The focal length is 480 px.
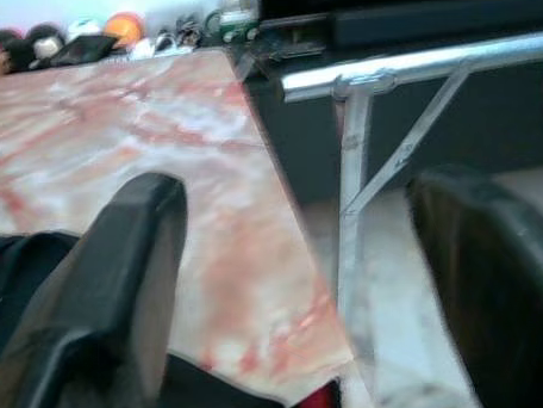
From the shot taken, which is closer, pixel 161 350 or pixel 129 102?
pixel 161 350

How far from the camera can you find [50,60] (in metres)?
1.068

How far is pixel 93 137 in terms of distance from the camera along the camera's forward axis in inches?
20.22

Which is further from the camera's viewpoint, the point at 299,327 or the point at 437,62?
the point at 437,62

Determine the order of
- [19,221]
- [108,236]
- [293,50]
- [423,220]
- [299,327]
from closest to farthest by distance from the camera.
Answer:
[108,236]
[423,220]
[299,327]
[19,221]
[293,50]

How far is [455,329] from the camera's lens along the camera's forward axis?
0.289 ft

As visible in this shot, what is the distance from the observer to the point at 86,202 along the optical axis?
41.2cm

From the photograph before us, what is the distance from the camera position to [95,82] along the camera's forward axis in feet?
2.170

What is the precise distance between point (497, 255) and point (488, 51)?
0.386 meters

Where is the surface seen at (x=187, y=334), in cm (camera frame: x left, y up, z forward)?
(5.1, -7.8, 29.4)

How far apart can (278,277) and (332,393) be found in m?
0.109

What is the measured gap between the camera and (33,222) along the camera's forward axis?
1.284ft

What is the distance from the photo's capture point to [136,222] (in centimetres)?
7.3

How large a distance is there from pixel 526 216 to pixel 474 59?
14.69 inches

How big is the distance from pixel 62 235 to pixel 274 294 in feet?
0.455

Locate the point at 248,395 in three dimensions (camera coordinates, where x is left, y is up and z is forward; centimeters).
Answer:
(1.2, -9.5, 24.9)

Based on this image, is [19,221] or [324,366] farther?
[19,221]

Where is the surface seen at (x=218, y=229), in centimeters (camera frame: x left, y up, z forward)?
(4.2, -1.9, 37.4)

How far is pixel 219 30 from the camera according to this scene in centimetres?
129.2

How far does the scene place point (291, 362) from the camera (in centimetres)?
27.9

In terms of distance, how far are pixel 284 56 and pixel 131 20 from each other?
41.9 centimetres

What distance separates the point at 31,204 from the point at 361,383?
313mm

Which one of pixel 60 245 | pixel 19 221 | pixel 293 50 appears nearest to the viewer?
pixel 60 245
